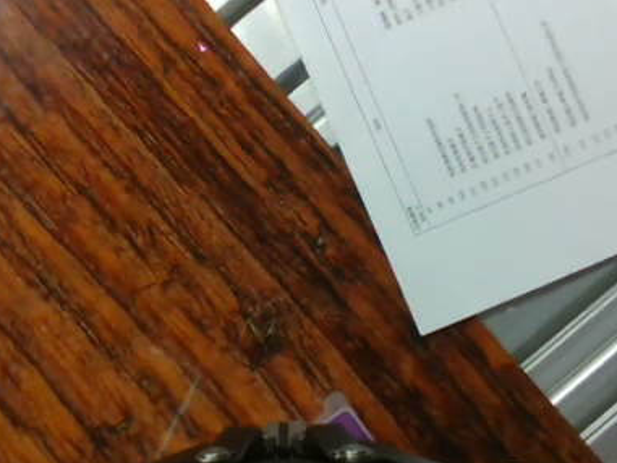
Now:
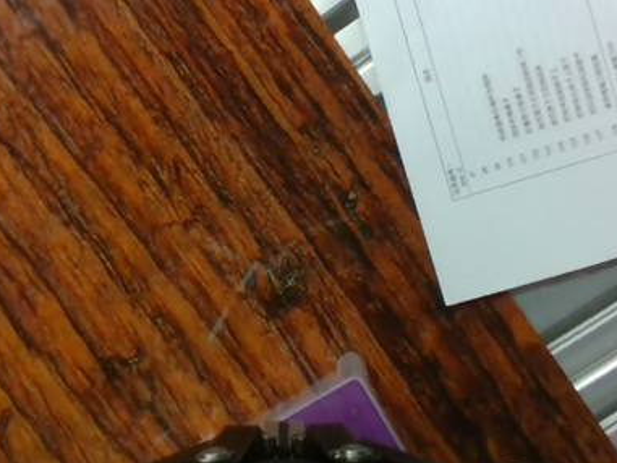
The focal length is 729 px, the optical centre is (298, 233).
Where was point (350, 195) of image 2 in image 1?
[319, 240]
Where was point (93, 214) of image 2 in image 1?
[71, 284]
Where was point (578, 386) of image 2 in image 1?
[554, 400]
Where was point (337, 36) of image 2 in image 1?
[291, 96]
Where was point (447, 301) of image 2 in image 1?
[421, 332]
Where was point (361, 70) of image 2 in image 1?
[317, 125]
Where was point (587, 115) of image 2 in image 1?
[524, 146]
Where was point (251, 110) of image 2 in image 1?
[217, 171]
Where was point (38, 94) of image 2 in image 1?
[10, 175]
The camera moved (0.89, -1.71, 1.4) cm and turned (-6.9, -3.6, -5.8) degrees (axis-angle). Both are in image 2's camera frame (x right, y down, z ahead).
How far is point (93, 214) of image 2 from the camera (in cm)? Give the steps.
Same point in image 1: (71, 284)
Lens distortion: small
With the camera's turn undone = (71, 284) rotated by (6.9, 3.6, 5.8) degrees = (121, 176)
Shift in y = 176 - 214 = -38 px
Pixels from centre = 176 - 233 = -57 px
Depth = (focal length * move down - pixels from centre * move ahead) / shift = (729 * (-1.71) - (-57) * 1.4) / (-38) = (-1246.59 - (-79.8)) / (-38) = -1166.79 / (-38) = 30.7 cm
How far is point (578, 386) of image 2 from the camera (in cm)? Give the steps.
Same point in image 1: (554, 400)
Lens distortion: small
With the camera's turn undone = (554, 400) rotated by (6.9, 3.6, 5.8) degrees = (586, 340)
Shift in y = 340 - 386 = -46 px
Pixels from centre = 340 - 233 = 107 px
Depth = (focal length * move down - pixels from centre * move ahead) / shift = (729 * (-1.71) - 107 * 1.4) / (-46) = (-1246.59 - 149.8) / (-46) = -1396.39 / (-46) = 30.4 cm
